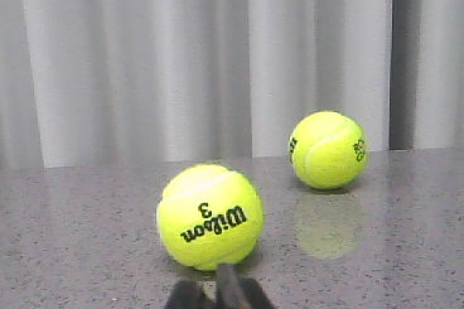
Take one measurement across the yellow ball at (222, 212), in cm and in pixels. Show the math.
Real span ≈ 6.8 cm
Edges: (158, 229), (262, 203)
Span in the image = √((262 - 158)² + (229 - 203)²) = 107 px
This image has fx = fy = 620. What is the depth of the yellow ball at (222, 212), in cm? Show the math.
Distance = focal length × real span / span in the image = 620 × 6.8 / 107 = 39.4 cm
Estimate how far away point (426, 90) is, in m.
0.662
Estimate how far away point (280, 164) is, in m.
0.643
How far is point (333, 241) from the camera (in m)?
0.439
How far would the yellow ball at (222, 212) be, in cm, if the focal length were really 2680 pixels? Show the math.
Distance = focal length × real span / span in the image = 2680 × 6.8 / 107 = 170.3 cm
